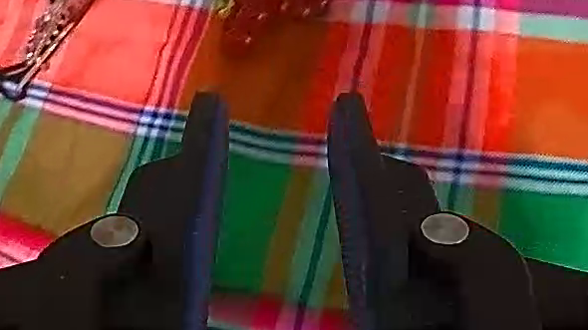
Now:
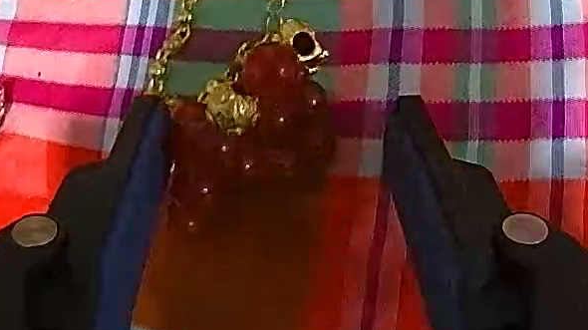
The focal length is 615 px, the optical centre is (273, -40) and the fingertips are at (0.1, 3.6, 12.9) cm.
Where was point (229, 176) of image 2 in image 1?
[274, 8]
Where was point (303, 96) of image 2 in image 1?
out of view
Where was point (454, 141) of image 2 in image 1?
[412, 3]
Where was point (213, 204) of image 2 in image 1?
[262, 25]
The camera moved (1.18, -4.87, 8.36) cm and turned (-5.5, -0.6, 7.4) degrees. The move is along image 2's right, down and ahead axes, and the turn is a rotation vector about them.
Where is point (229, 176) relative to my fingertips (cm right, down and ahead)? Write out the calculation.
Match in image 1: (274, 8)
Lens distortion: small
Corrected for the turn = (274, 8) rotated by (5.5, 0.6, -7.4) degrees = (283, -52)
Parallax in y = -52 − 176 = -228 px
Pixels from centre = -52 − (-40) = -12 px
Depth = (focal length × move down − pixels from centre × move ahead) / parallax = (615 × (-4.87) − (-12) × 8.36) / (-228) = (-2995.05 − (-100.32)) / (-228) = -2894.73 / (-228) = 12.7 cm
Right of the camera ≈ -0.9 cm
Down from the camera ≈ 4.7 cm
From the fingertips = (right, down, depth) − fingertips = (-0.9, 4.7, 12.7) − (0.1, 3.6, 12.9) = (-1.0, 1.1, -0.2) cm
Between the fingers? yes
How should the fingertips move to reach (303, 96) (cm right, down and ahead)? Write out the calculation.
Match in image 1: out of view, so can't triangulate
Depth ≈ 12.7 cm
Right of the camera = (x − centre x) × depth / focal length = (303 − 273) × 12.7 / 615 = 0.6 cm
Down from the camera = (y − centre y) × depth / focal length = (96 − (-40)) × 12.7 / 615 = 2.8 cm
From the fingertips = (right, down, depth) − fingertips = (0.6, 2.8, 12.7) − (0.1, 3.6, 12.9) = (0.5, -0.8, -0.2) cm
Between the fingers? yes
